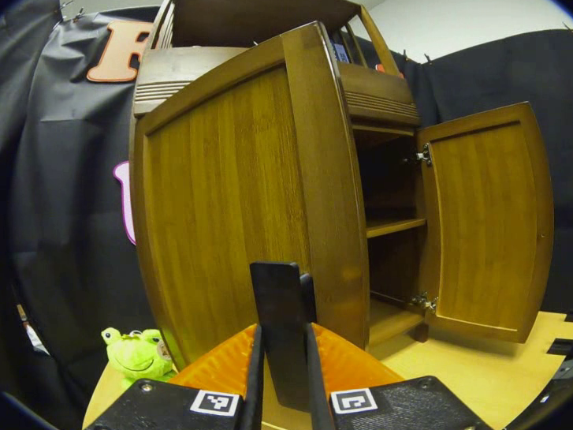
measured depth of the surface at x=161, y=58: 270mm
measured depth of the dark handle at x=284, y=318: 119mm
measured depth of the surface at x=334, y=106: 140mm
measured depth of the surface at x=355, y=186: 141mm
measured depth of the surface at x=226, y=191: 185mm
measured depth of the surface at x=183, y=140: 207mm
